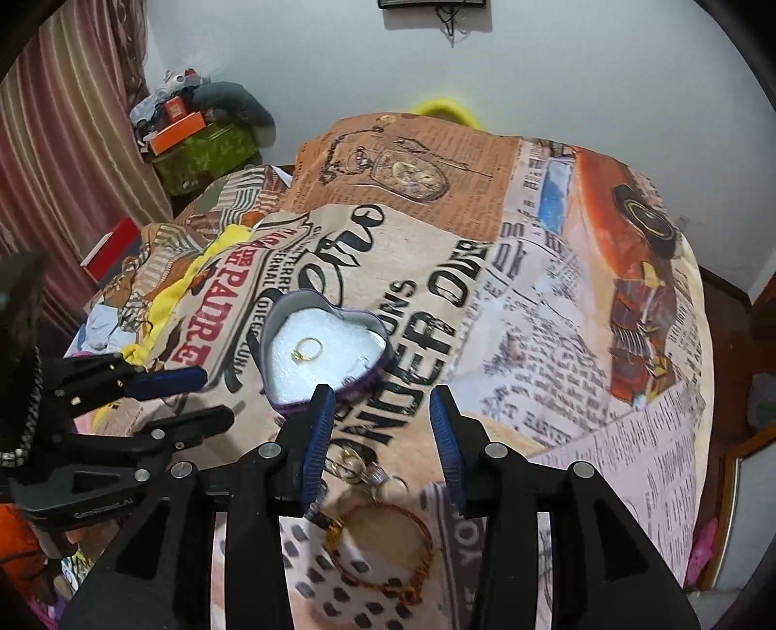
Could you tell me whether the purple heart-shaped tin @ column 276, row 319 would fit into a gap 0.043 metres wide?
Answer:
no
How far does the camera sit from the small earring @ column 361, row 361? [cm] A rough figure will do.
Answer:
22 centimetres
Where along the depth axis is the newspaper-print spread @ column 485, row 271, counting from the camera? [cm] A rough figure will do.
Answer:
28 centimetres
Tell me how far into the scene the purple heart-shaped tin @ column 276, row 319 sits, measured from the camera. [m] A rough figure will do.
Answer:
0.24 metres
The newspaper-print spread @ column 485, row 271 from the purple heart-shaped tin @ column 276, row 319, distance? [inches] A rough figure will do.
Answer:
8 inches
